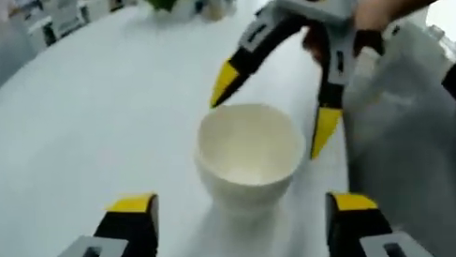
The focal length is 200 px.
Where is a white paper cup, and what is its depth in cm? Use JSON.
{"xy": [250, 149], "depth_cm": 15.2}
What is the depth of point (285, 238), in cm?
17.5
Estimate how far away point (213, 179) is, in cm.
11.5
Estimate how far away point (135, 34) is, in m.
0.605
